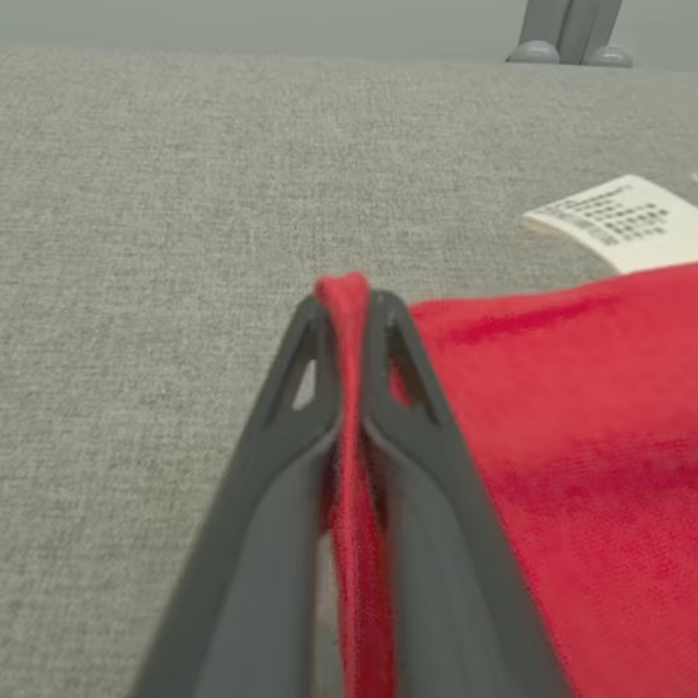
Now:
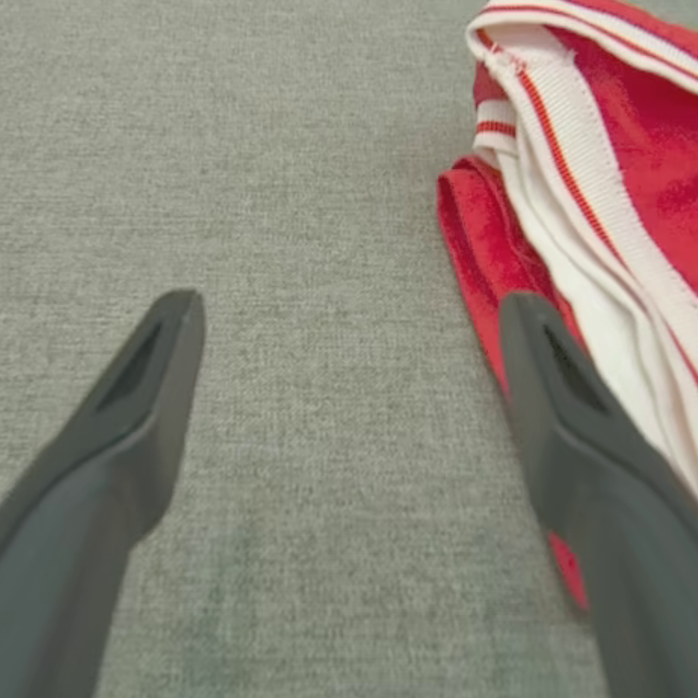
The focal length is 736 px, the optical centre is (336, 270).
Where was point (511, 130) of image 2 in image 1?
moved
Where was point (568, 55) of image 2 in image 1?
moved
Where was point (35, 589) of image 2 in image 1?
on the gripper
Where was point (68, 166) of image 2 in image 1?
[135, 575]
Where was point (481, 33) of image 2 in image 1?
moved
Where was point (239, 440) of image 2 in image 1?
out of view
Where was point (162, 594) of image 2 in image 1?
out of view
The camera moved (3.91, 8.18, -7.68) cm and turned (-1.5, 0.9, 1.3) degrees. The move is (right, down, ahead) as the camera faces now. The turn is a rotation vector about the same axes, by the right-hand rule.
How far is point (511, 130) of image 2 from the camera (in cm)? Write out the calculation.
Match in image 1: it moved, so can't triangulate
Depth by eye ≈ 18.2 cm
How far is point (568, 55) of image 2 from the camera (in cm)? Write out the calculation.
Match in image 1: it moved, so can't triangulate
Depth by eye ≈ 17.9 cm
